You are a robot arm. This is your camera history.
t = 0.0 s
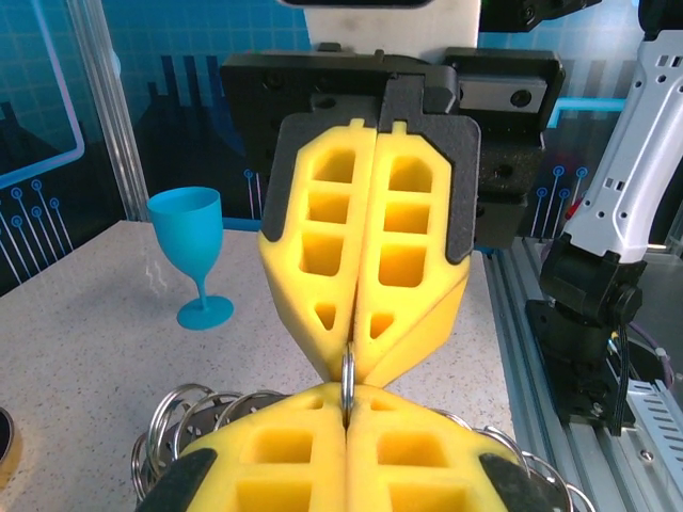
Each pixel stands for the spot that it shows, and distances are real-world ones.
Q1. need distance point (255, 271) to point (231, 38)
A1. 0.392 m

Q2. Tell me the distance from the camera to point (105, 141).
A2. 0.787 m

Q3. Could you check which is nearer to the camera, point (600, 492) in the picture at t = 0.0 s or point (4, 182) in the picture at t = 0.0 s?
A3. point (600, 492) in the picture at t = 0.0 s

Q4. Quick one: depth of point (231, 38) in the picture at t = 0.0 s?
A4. 0.690 m

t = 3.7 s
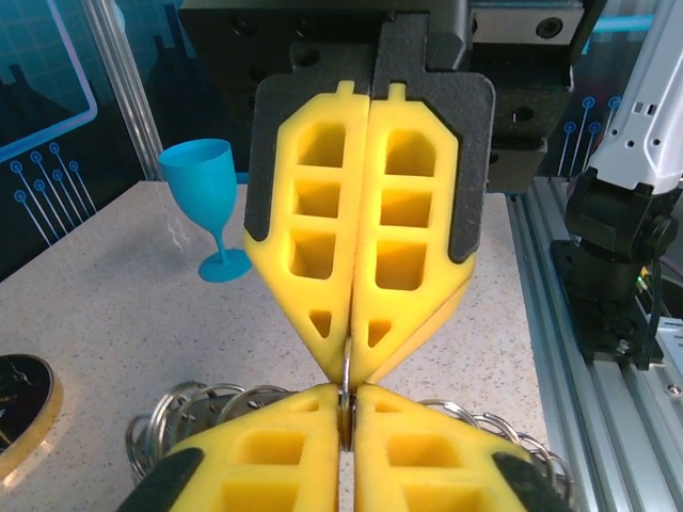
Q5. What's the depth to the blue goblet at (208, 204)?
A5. 0.484 m

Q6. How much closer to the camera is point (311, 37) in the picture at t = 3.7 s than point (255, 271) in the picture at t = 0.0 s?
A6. 0.558 m

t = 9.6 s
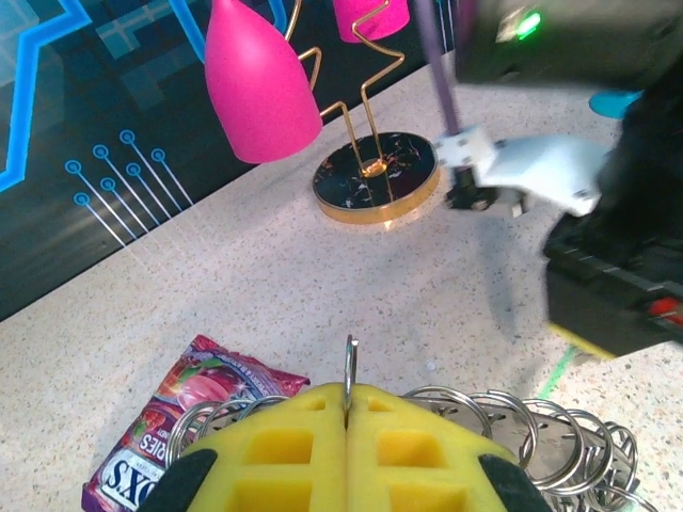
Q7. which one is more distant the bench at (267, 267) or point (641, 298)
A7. the bench at (267, 267)

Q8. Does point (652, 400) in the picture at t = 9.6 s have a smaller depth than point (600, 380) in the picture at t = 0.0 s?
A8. yep

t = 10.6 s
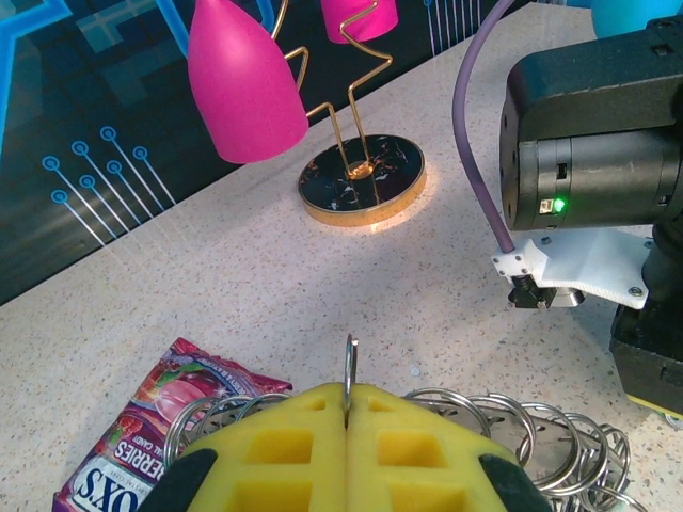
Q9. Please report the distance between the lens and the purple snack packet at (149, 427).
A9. 0.319 m

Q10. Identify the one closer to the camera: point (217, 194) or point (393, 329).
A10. point (393, 329)

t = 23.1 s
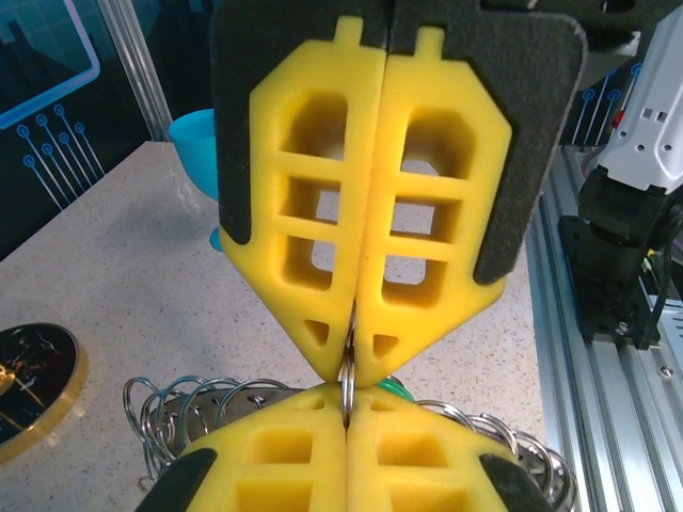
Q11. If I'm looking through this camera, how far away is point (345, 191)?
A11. 0.067 m

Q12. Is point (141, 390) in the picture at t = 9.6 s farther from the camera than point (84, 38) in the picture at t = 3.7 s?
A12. nope

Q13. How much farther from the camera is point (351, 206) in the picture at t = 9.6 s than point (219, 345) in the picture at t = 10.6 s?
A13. 0.067 m

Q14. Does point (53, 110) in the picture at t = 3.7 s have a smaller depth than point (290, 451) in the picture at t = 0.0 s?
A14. nope

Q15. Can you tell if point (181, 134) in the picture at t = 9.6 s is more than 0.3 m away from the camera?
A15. yep

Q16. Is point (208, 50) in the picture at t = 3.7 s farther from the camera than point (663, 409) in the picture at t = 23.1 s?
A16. nope

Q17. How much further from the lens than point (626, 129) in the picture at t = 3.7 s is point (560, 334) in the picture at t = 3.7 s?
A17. 0.074 m

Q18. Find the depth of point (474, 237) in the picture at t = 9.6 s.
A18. 0.412 m

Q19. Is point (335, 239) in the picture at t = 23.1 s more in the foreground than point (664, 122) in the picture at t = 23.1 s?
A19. yep

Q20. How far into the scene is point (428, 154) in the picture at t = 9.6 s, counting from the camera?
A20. 0.493 m

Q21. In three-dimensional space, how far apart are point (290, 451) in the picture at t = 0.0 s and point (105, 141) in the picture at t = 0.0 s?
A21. 0.877 m

